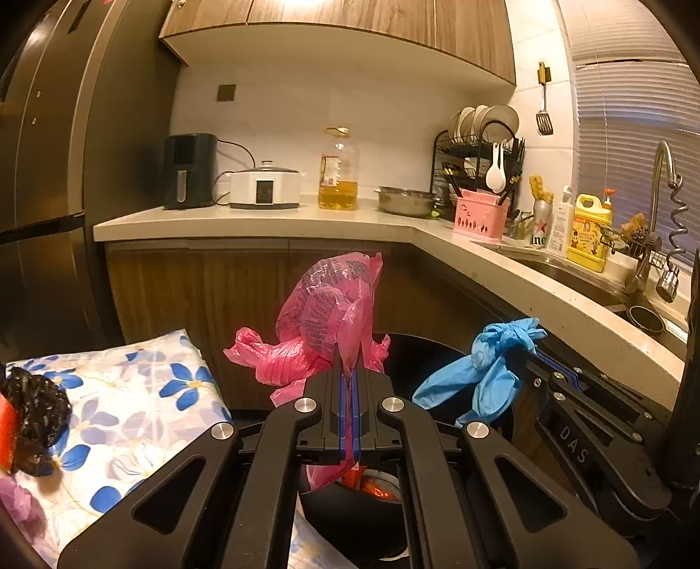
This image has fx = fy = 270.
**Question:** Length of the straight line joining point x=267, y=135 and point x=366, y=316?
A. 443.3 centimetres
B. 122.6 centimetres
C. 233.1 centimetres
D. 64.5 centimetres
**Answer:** B

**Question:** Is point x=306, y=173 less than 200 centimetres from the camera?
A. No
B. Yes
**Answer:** B

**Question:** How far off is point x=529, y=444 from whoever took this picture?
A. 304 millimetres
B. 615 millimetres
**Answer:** A

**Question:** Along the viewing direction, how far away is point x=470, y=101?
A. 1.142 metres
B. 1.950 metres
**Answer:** A

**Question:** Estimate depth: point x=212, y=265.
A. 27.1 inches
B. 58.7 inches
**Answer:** A

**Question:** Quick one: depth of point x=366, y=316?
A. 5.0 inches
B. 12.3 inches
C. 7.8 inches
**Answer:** A

